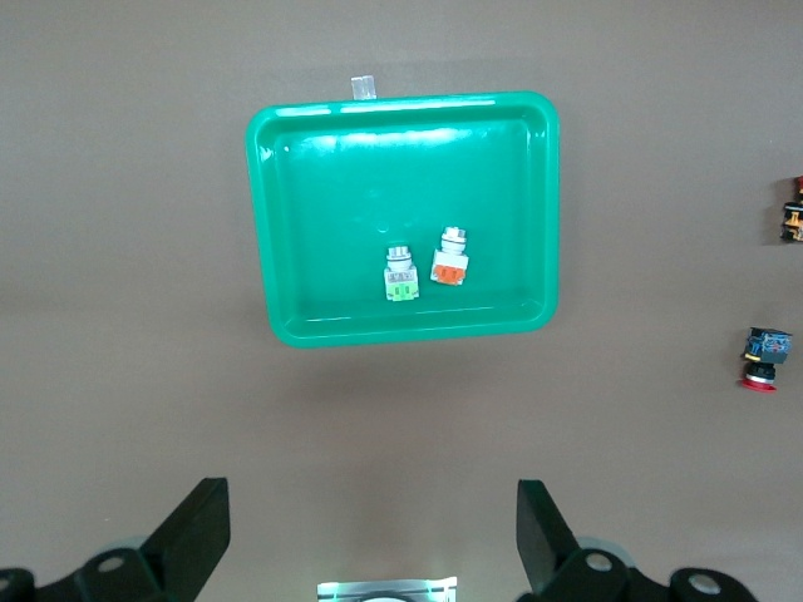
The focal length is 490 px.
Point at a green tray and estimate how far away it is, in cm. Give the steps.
Location: (355, 178)
Edge pixels: (256, 228), (557, 209)
Span in pixels = √((557 − 256)² + (228 − 209)²) = 302 px
Real span ≈ 33.1 cm
Distance = focal length × real span / span in pixels = 490 × 33.1 / 302 = 53.7 cm
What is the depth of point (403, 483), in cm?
64.3
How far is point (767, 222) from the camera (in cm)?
58.4
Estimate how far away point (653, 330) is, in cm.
60.9
